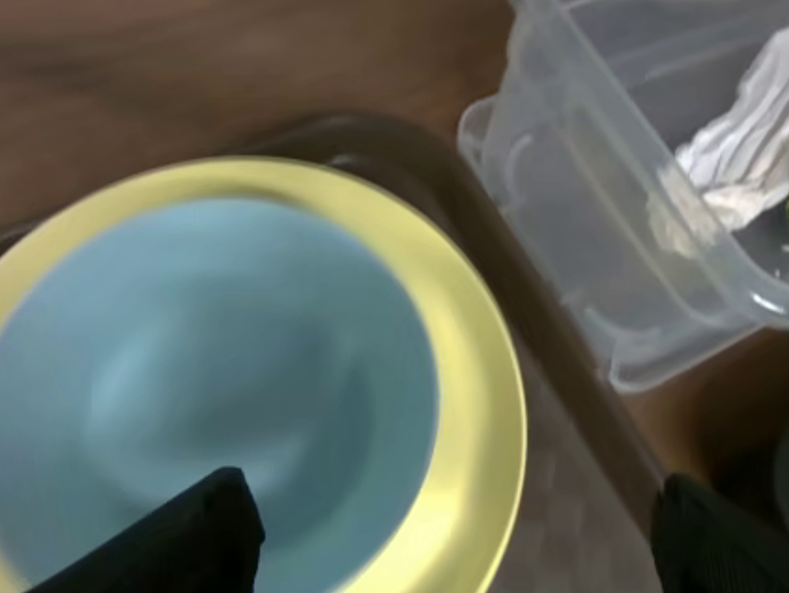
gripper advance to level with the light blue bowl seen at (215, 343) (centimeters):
10.8
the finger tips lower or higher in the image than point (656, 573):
higher
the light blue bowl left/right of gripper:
left
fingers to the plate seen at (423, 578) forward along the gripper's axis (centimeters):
6.0
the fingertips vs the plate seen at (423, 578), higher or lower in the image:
higher
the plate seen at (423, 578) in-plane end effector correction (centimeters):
0.9 left, 9.4 down
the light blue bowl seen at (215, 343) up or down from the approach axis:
down
